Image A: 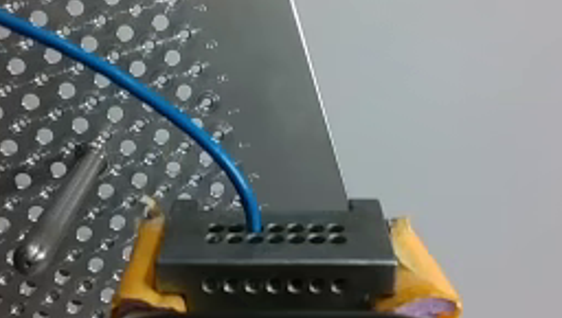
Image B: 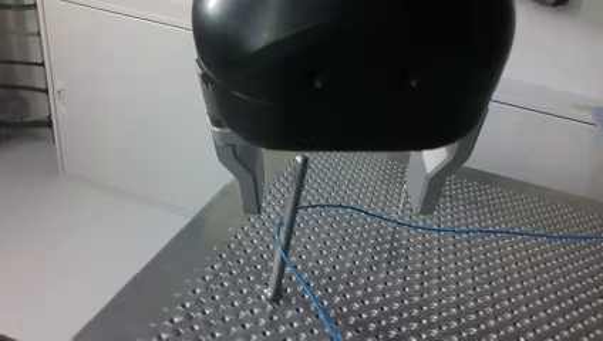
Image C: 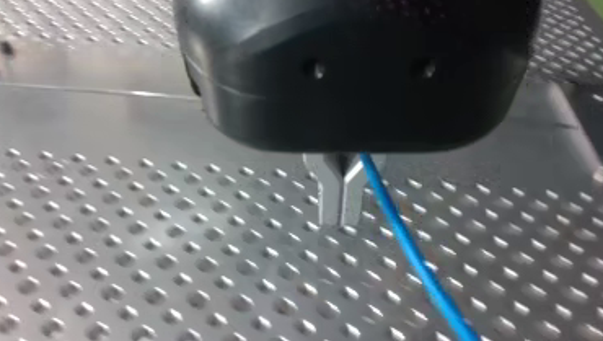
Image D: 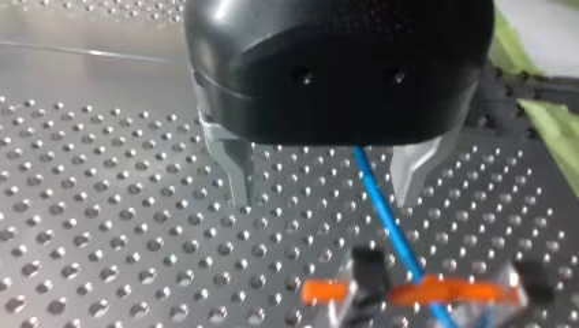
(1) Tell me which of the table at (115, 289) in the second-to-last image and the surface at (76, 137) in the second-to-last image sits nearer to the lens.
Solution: The table at (115, 289) in the second-to-last image.
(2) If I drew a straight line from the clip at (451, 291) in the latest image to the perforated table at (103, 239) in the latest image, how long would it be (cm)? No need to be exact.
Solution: Roughly 22 cm.
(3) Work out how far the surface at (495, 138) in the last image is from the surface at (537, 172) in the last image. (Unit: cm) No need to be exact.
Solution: Roughly 4 cm.
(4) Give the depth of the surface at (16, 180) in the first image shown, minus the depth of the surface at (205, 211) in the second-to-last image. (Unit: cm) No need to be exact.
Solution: 9 cm.
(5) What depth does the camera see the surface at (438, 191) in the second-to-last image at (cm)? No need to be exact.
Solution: Roughly 29 cm.
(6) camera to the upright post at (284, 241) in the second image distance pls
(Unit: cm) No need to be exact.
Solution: Roughly 39 cm.
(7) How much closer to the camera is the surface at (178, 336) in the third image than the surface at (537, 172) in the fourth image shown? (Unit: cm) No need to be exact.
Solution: 12 cm.
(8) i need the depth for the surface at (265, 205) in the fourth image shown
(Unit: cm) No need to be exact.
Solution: Roughly 27 cm.
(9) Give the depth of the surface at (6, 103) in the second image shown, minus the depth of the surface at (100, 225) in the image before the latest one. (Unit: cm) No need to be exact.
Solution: 158 cm.
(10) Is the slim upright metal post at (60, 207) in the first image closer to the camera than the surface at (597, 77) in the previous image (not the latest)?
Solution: Yes.
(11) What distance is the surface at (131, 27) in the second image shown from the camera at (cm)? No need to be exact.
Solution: Roughly 135 cm.
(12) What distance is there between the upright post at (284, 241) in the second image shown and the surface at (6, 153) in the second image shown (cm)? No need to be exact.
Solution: Roughly 185 cm.
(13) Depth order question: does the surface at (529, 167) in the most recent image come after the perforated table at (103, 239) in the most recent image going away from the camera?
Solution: Yes.
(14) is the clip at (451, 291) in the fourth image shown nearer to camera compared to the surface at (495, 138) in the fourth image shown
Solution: Yes.
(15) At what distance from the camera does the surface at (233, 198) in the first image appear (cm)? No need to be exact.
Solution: Roughly 38 cm.
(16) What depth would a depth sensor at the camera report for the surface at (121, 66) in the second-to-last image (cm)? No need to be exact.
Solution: Roughly 37 cm.
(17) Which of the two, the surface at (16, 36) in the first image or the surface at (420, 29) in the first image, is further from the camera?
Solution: The surface at (420, 29) in the first image.
